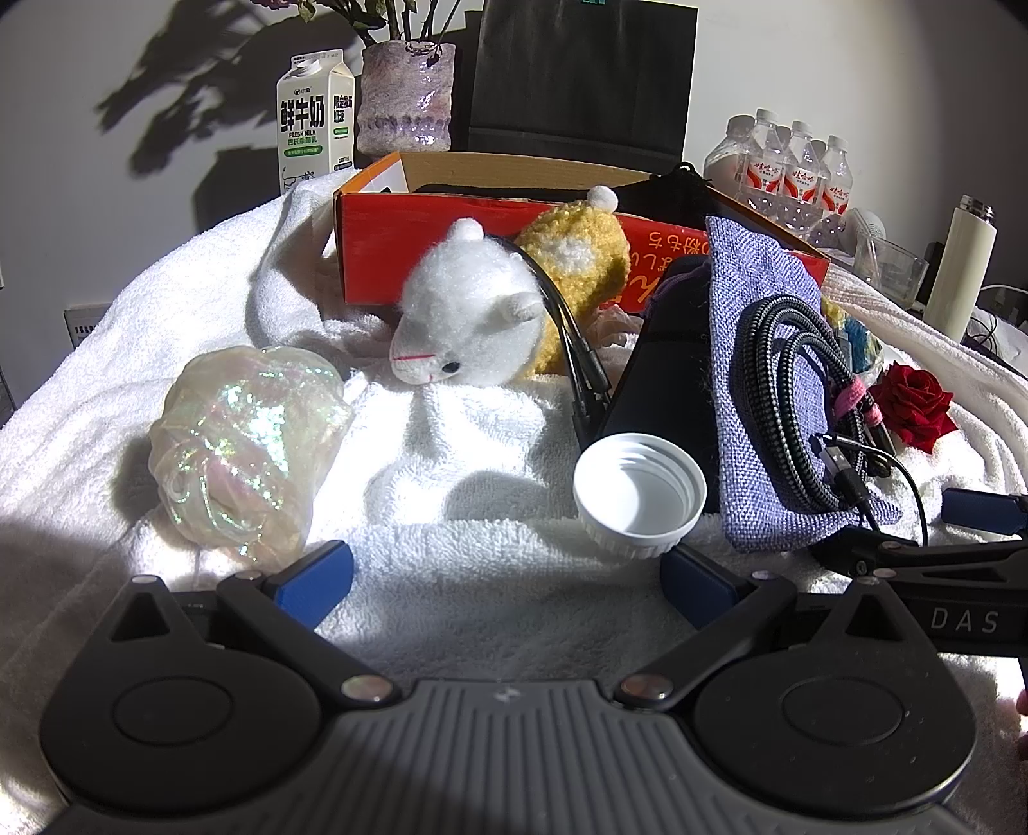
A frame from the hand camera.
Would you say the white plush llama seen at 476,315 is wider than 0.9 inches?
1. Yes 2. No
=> 1
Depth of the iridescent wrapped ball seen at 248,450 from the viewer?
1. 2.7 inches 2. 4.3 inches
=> 2
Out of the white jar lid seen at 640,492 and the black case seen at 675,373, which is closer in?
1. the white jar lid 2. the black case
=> 1
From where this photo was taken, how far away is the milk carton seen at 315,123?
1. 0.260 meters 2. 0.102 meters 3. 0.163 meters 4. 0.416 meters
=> 4
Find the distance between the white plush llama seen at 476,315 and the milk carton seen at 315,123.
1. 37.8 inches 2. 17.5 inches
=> 2
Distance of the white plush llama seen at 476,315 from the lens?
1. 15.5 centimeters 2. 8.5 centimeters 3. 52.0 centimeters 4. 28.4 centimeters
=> 1
